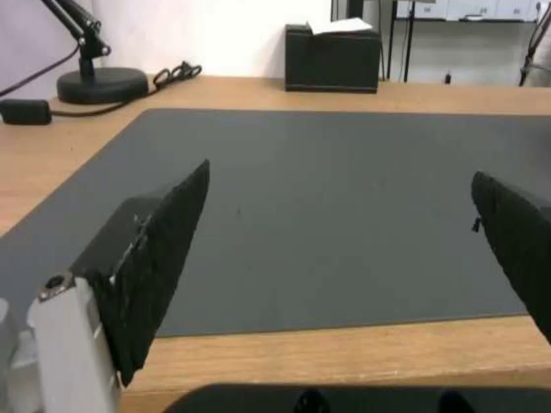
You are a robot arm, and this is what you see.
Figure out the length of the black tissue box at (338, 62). approx. 19.5 centimetres
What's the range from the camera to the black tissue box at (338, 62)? approx. 64.9 centimetres
